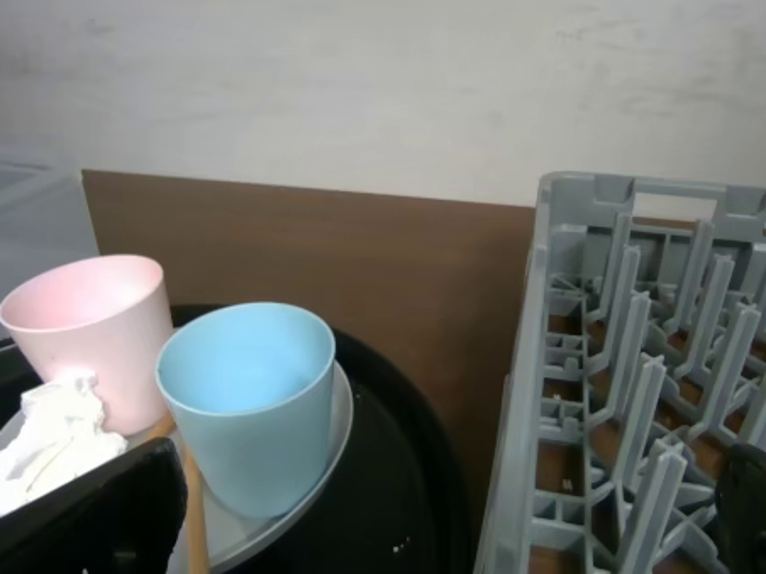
Q1. Which way would a fan aimed from the pink cup at <92, 300> at the small blue cup at <246, 363> push the air, right or left as seen by the camera?
a. right b. left
A1. a.

Q2. If the left and right halves of the photo were swapped, would the part of the pale plate at <238, 534> end up in the left half?
a. yes b. no
A2. b.

Q3. To pass between the small blue cup at <246, 363> and the pink cup at <92, 300> without going around either, which side of the pink cup at <92, 300> should the fingers skim past, right or left?
a. left b. right
A3. b.

